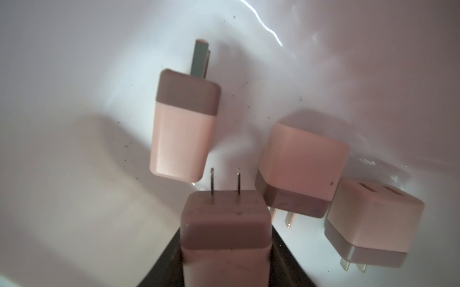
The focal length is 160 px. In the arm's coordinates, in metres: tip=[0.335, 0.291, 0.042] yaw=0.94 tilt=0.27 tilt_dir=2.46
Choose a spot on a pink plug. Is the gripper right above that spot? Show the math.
Pink plug: at (223, 224)
Spot straight below the gripper: (227, 232)
Gap right in the picture ≈ -0.002 m
Gap up in the picture ≈ 0.022 m
Picture right, in the arm's axes = (cos(yaw), sin(yaw)) = (cos(0.94), sin(0.94)) = (0.590, 0.808)
Picture up, in the arm's axes = (-sin(yaw), cos(yaw)) = (-0.808, 0.590)
Move = gap right × picture right + gap up × picture up = -0.002 × (0.590, 0.808) + 0.022 × (-0.808, 0.590) = (-0.019, 0.011) m
New position = tip + move = (0.335, 0.291) + (-0.019, 0.011) = (0.316, 0.302) m
Length of the move = √((-0.019)² + 0.011²) = 0.022 m
Lined up (within 0.02 m)? 0.022 ≥ 0.02, so no
